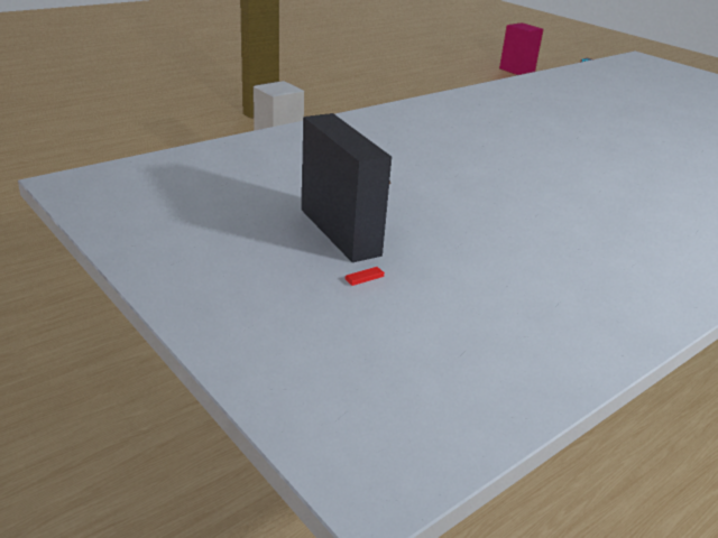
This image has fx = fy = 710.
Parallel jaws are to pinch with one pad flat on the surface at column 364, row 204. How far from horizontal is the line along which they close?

approximately 0°

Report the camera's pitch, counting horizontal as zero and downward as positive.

approximately 32°

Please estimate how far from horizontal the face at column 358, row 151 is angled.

approximately 1°

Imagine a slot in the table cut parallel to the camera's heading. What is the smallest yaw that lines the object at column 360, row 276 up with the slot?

approximately 55°

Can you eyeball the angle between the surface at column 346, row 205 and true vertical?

approximately 0°

